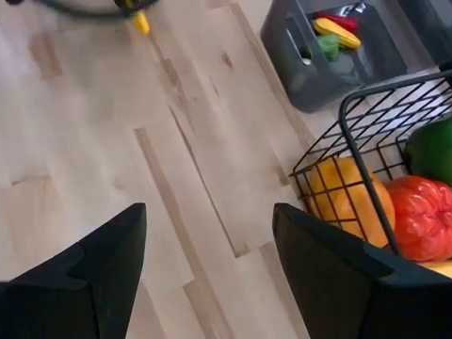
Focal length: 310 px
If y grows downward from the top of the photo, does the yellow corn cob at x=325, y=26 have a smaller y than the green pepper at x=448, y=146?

yes

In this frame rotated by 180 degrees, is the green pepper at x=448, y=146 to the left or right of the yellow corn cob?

left

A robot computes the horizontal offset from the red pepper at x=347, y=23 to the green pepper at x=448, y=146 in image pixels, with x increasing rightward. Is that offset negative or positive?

positive

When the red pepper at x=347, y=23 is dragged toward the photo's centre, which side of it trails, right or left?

right

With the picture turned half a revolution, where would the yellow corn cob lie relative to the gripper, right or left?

left

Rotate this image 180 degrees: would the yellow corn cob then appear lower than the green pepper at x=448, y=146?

yes

